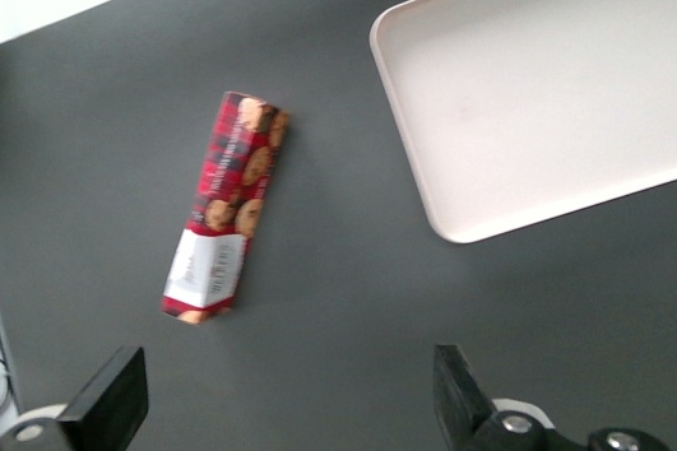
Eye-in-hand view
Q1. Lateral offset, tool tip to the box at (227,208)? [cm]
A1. 8.0 cm to the left.

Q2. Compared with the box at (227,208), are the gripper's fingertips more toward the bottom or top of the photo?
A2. Bottom.

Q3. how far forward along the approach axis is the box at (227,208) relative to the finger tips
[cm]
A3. 33.0 cm.

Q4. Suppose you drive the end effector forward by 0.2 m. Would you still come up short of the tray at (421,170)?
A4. Yes.

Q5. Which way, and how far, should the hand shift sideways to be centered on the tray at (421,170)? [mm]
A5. 117 mm to the right.

